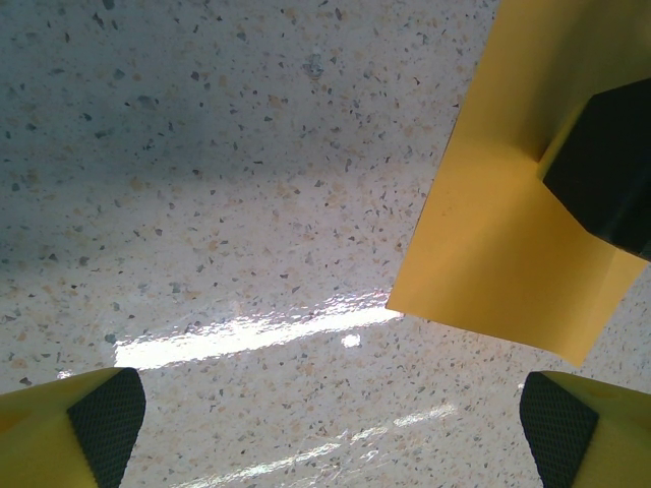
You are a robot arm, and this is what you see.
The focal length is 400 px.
Prompt: What's the camera depth reading for pixel [376, 402] in m?
Response: The photo places pixel [376, 402] at a depth of 0.188 meters.

Prompt: Depth of pixel [437, 265] from the viewer in m?
Response: Pixel [437, 265] is at a depth of 0.181 meters.

Prompt: From this vantage point, how far off is pixel [201, 90] in m?
Response: From the viewpoint of this photo, pixel [201, 90] is 0.126 meters away.

Prompt: What distance separates pixel [437, 265] from pixel [193, 440] in m?
Response: The vector from pixel [437, 265] to pixel [193, 440] has a length of 0.127 meters.

